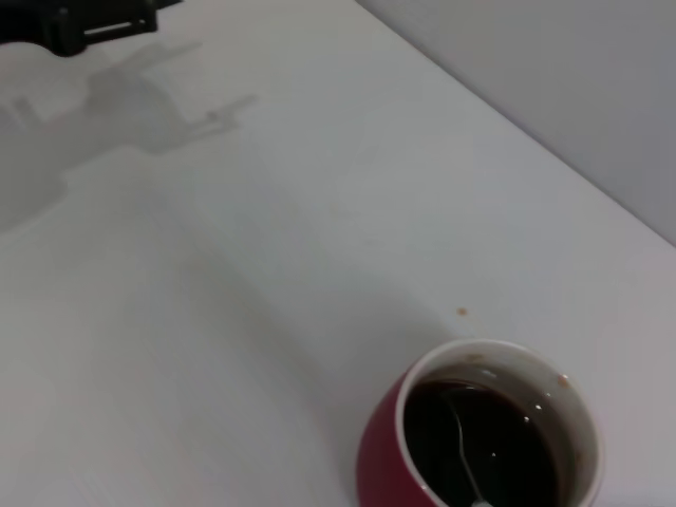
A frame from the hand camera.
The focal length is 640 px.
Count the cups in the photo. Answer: One cup
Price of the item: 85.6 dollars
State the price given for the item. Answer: 85.6 dollars
Give me the range from the camera to the red cup seen at (x=481, y=438). [m] Answer: Its depth is about 0.288m.
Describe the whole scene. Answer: A cup with a dark red outside and a pale inside sits on a white surface near the bottom right, holding a dark liquid. Part of a black gripper shows at the top left, casting a shadow on the surface. A plain grey area fills the top right corner.
Please tell me the depth of pixel (x=322, y=231) as seen from the camera. [m] Answer: About 0.386m from the camera.
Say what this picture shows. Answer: A dark red cup of dark liquid stands on a white surface, with part of a black gripper at the top left.
